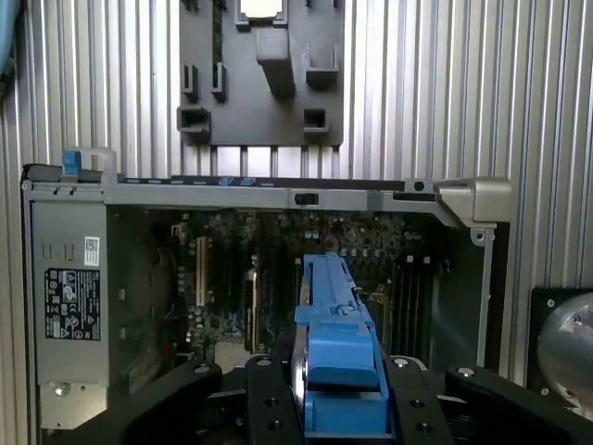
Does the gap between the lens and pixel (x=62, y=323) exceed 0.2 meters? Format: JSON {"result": true}
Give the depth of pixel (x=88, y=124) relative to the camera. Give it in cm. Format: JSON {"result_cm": 47.0}
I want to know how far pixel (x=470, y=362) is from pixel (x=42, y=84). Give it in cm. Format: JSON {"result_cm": 59.8}
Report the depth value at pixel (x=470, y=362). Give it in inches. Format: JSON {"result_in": 13.2}
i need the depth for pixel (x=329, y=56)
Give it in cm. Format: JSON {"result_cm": 44.9}
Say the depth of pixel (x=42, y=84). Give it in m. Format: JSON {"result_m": 0.468}
